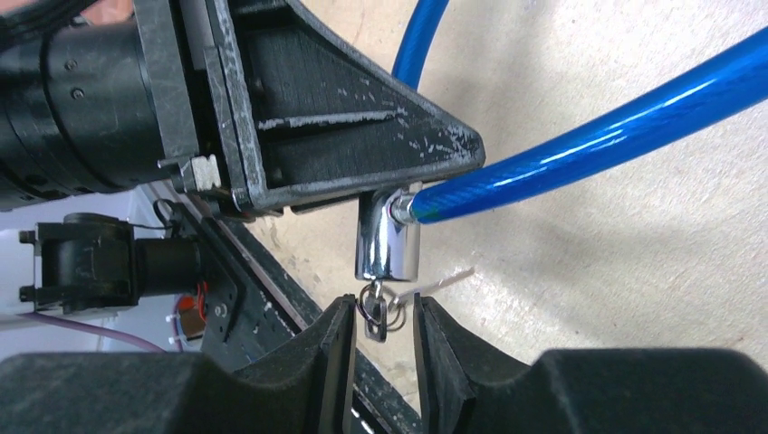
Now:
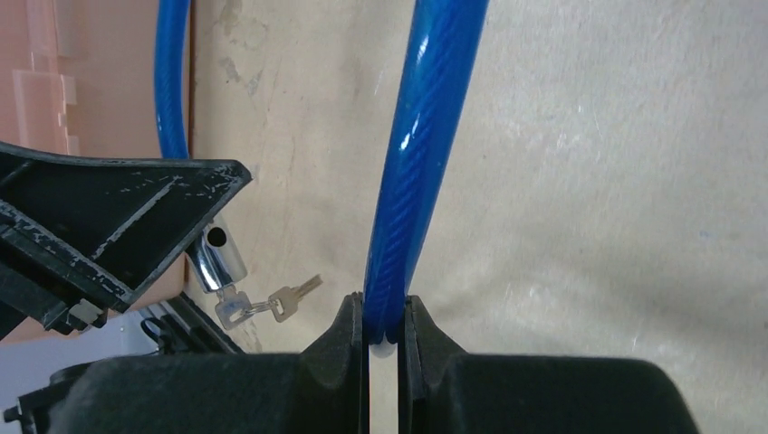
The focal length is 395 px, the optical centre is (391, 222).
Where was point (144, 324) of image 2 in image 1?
[156, 204]
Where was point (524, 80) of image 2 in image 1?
out of view
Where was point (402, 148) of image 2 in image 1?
moved
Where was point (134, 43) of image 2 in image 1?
out of view
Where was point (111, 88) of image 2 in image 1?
out of view
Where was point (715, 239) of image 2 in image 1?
out of view
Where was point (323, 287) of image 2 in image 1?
hidden
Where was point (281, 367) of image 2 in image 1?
on the gripper
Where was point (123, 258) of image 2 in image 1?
moved
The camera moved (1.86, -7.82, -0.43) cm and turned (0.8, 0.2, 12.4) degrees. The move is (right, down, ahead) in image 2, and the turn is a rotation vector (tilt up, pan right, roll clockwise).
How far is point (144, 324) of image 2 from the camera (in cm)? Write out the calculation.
Same point in image 1: (156, 204)
Lens distortion: small
With the camera's turn undone = (156, 204) rotated by (-0.8, -0.2, -12.4) degrees = (156, 261)
Shift in y = 261 - 324 = -63 px
Pixels from centre = 261 - 222 = 39 px
Depth = (focal length * move down - pixels from centre * move ahead) / shift = (395 * (-7.82) - 39 * (-0.43)) / (-63) = (-3088.9 - (-16.77)) / (-63) = -3072.13 / (-63) = 48.8 cm
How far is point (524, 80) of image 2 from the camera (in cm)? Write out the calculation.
Same point in image 1: out of view, so can't triangulate
Depth by eye: about 17.4 cm
